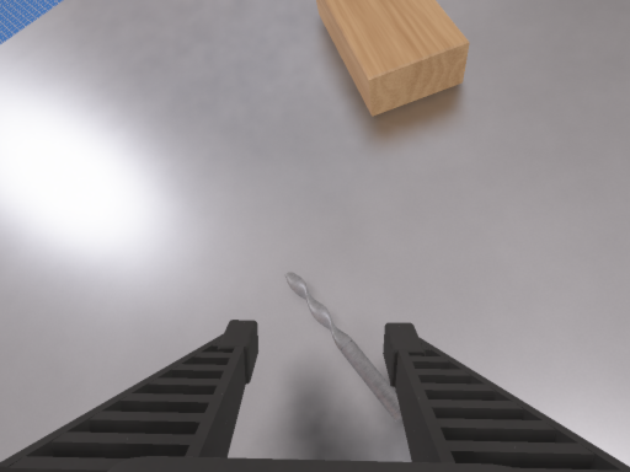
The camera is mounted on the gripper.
- what is distance of the block located at (395, 48) to the camera
- Approximately 8.0 in
- What's the depth to point (193, 320)?
- Approximately 7.3 in
- Guess how far point (370, 230) is from the lens.
- Approximately 7.5 in
- does point (351, 376) sit further than 20 in away from the lens
- No
- Of point (257, 96) and point (135, 377), which one is farther from the camera?
- Point (257, 96)
- how far away is point (294, 60) from the camera in this shot
- Approximately 10.1 in
- is point (341, 80) closer than 23 in to the camera
- Yes
- how far point (351, 376) from the block located at (395, 48)
- Approximately 6.4 in
